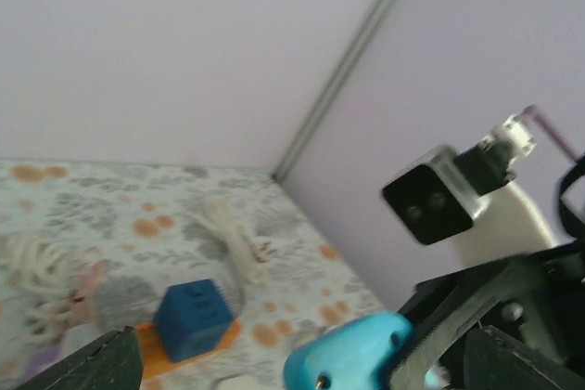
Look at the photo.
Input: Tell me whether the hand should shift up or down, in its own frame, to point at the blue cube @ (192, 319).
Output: Down
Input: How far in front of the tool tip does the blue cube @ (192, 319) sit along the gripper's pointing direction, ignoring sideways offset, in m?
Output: 0.245 m
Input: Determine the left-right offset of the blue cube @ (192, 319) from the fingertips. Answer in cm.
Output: Left 10.8 cm
